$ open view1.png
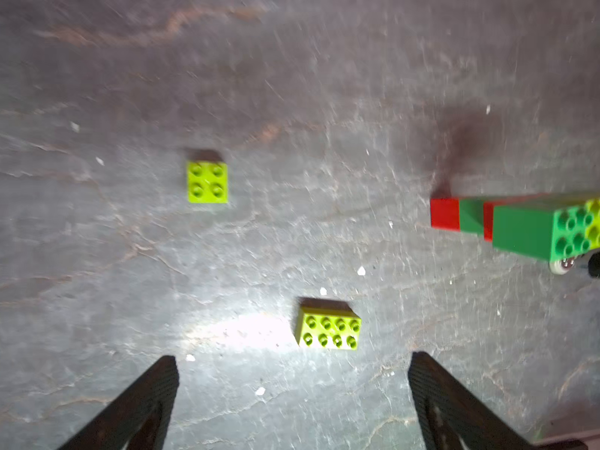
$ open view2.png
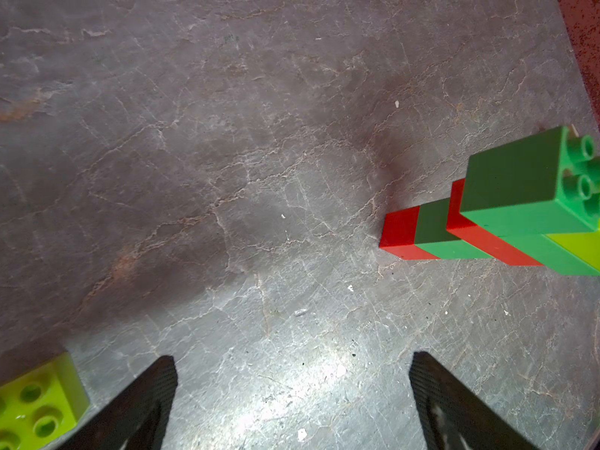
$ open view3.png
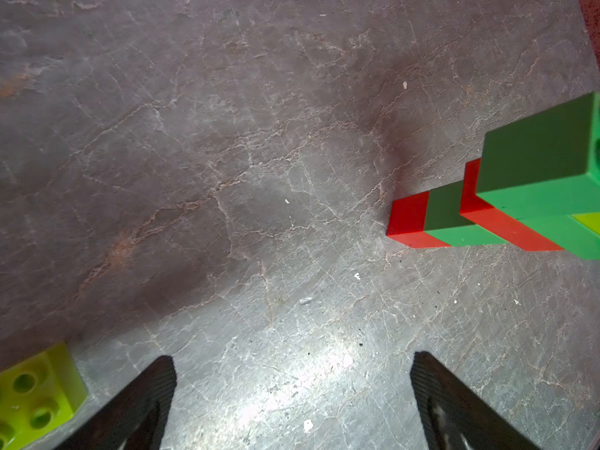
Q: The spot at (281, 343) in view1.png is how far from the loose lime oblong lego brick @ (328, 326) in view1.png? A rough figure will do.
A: 53 mm
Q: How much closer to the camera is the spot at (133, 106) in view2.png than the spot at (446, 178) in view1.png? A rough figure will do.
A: 140 mm
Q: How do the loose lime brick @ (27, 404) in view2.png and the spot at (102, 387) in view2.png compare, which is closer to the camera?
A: The loose lime brick @ (27, 404) in view2.png
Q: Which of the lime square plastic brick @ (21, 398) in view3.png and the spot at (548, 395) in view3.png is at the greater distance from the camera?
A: The spot at (548, 395) in view3.png
